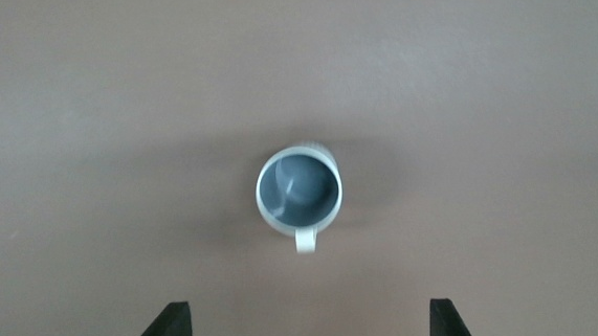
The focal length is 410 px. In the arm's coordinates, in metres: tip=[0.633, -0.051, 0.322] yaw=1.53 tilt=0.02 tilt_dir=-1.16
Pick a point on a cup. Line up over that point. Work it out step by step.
Cup: at (299, 184)
Going straight down, the gripper lands at: (331, 178)
Offset right in the picture ~ -0.038 m
Offset up in the picture ~ -0.009 m
Picture right, in the arm's axes = (cos(yaw), sin(yaw)) = (cos(1.53), sin(1.53)) = (0.041, 0.999)
Picture up, in the arm's axes = (-sin(yaw), cos(yaw)) = (-0.999, 0.041)
Move = offset right * picture right + offset up * picture up = -0.038 * (0.041, 0.999) + (-0.009) * (-0.999, 0.041) = (0.007, -0.038) m
Target = tip + move = (0.633, -0.051) + (0.007, -0.038) = (0.640, -0.089) m
Distance to move = sqrt(0.007**2 + (-0.038)**2) = 0.039 m
Already lined up (within 0.02 m)? 0.039 >= 0.02, so no
